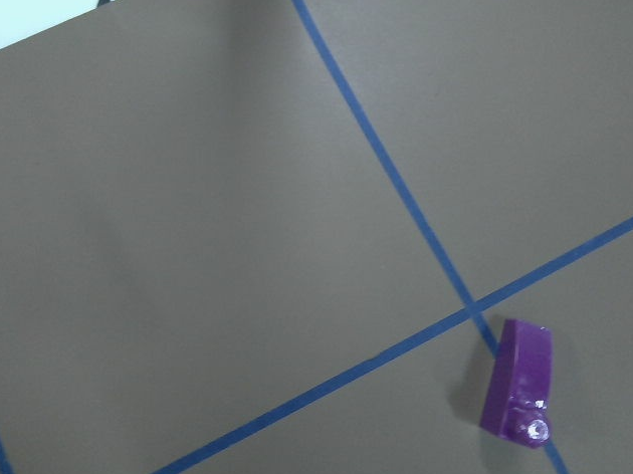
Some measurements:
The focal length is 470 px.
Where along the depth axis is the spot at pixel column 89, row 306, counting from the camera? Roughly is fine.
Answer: Somewhere near 390mm.
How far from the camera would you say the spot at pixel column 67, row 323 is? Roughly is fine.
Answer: 387mm from the camera.
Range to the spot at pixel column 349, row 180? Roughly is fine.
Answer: Roughly 419mm from the viewpoint.
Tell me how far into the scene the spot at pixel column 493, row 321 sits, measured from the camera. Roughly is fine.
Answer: Roughly 403mm.
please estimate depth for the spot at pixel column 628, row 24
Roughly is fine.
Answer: Roughly 456mm.
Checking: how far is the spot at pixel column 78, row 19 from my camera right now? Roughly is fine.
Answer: Somewhere near 433mm.
